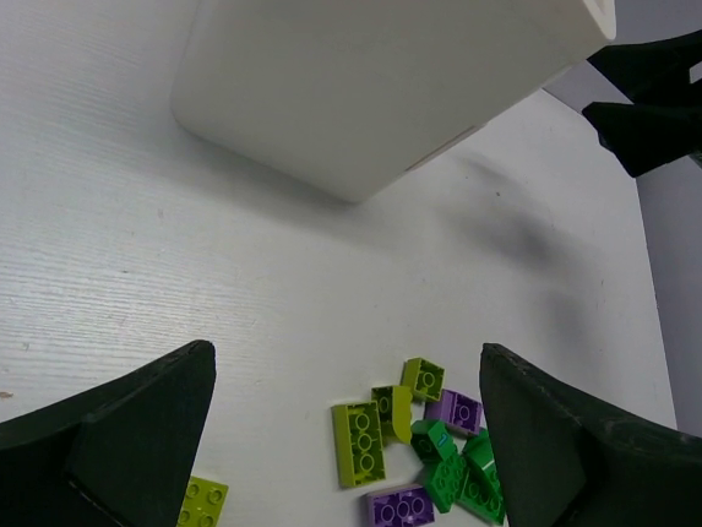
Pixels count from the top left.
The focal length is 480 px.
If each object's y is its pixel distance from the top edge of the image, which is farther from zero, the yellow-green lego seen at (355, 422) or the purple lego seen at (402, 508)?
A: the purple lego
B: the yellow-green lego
A
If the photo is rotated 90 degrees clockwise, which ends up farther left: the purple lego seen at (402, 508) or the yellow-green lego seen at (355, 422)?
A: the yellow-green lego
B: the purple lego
B
